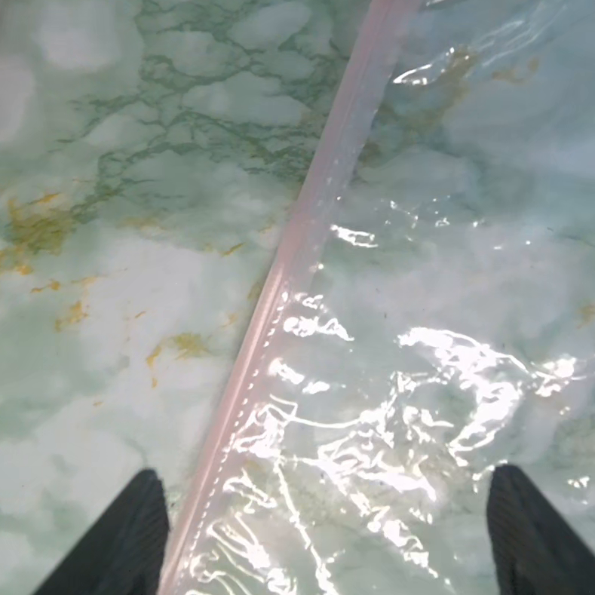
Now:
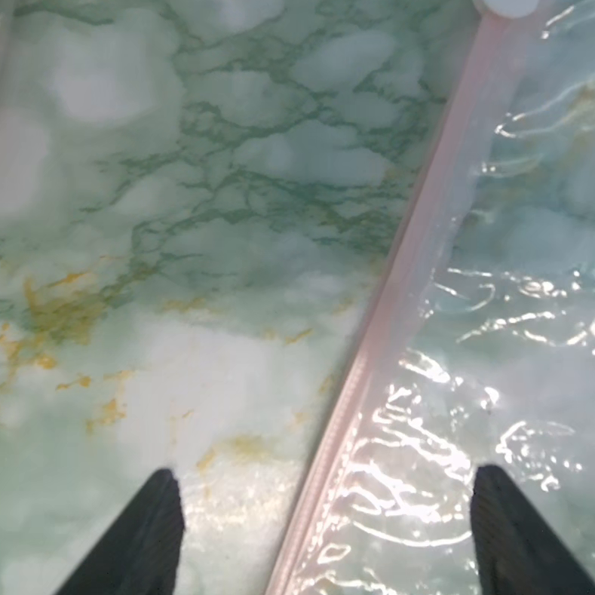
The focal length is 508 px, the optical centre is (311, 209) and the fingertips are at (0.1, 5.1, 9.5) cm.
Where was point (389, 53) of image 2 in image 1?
[306, 20]
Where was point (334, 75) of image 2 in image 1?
[263, 36]
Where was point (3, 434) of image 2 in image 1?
out of view
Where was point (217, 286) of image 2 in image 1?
[167, 207]
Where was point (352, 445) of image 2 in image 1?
[272, 343]
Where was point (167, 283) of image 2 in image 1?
[126, 203]
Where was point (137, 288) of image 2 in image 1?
[101, 207]
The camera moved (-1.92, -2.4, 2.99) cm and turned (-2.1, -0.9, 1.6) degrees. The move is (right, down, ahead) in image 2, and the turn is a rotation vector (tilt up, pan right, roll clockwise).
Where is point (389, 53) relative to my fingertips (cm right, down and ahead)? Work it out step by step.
Same point in image 1: (306, 20)
Lens distortion: small
With the camera's turn undone = (306, 20) rotated by (2.1, 0.9, -1.6) degrees = (308, -1)
Shift in x = 308 - 389 = -81 px
Pixels from centre = 308 - 311 = -3 px
Depth = (focal length * move right - pixels from centre * move ahead) / shift = (508 * (-1.92) - (-3) * 2.99) / (-81) = (-975.36 - (-8.97)) / (-81) = -966.39 / (-81) = 11.9 cm
Right of the camera ≈ 1.8 cm
Down from the camera ≈ -3.4 cm
Offset = (right, down, depth) - fingertips = (1.8, -3.4, 11.9) - (0.1, 5.1, 9.5) = (1.7, -8.5, 2.4) cm
Between the fingers? no
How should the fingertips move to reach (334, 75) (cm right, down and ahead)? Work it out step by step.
Same point in image 1: (263, 36)
Lens distortion: small
With the camera's turn undone = (263, 36) rotated by (2.1, 0.9, -1.6) degrees = (265, 17)
Shift in x = 265 - 334 = -69 px
Pixels from centre = 265 - 311 = -46 px
Depth = (focal length * move right - pixels from centre * move ahead) / shift = (508 * (-1.92) - (-46) * 2.99) / (-69) = (-975.36 - (-137.54)) / (-69) = -837.82 / (-69) = 12.1 cm
Right of the camera ≈ 0.5 cm
Down from the camera ≈ -3.0 cm
Offset = (right, down, depth) - fingertips = (0.5, -3.0, 12.1) - (0.1, 5.1, 9.5) = (0.4, -8.1, 2.6) cm
Between the fingers? no
